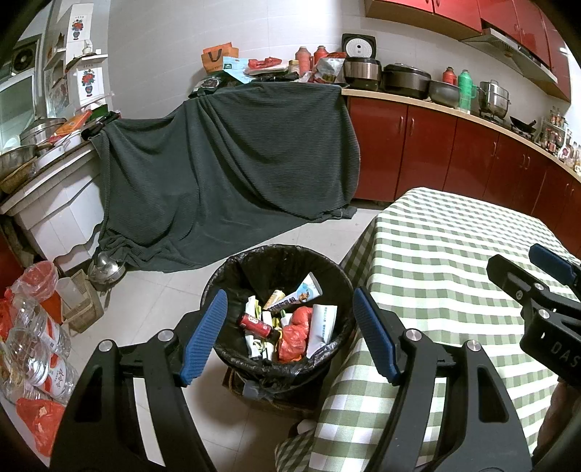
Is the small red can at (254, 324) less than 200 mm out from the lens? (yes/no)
No.
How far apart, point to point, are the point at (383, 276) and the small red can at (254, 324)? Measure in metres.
About 0.199 m.
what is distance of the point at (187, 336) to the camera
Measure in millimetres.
73 mm or so.
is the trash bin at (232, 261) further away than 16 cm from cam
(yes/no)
Yes.
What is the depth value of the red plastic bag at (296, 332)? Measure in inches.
Depth: 12.1 in.
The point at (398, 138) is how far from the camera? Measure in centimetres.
Estimated at 111.4 cm.
